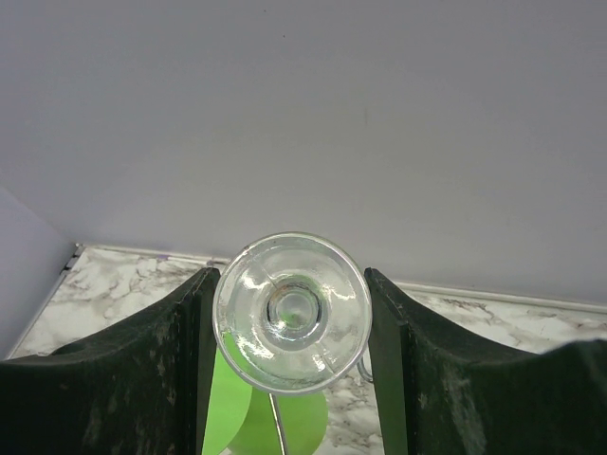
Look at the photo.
- depth check: the point at x=214, y=215 beyond the point at x=64, y=117?
- Yep
- Which is nearest the camera out of the point at x=577, y=240 and the point at x=491, y=153?
- The point at x=491, y=153
- the depth at the point at x=542, y=147 in cm? A rough figure will do. Say it as you would aloud.
- Thirty-three centimetres
- The point at x=432, y=354 is less than 3 centimetres from camera, true?
- Nope
- Please report the distance between the lens and the point at x=486, y=109. Measure in cm. A rough figure will do. Say it as you would aloud.
- Thirty-one centimetres
- Distance of the point at x=577, y=240 relative to the point at x=432, y=354 in cm? A rough figure will do. Say it as you would aloud.
- Forty-six centimetres
- Say how far the point at x=542, y=147 is from the point at x=214, y=215. Measure in cm. A rough figure will do. Say it as you would aloud.
- Forty-three centimetres
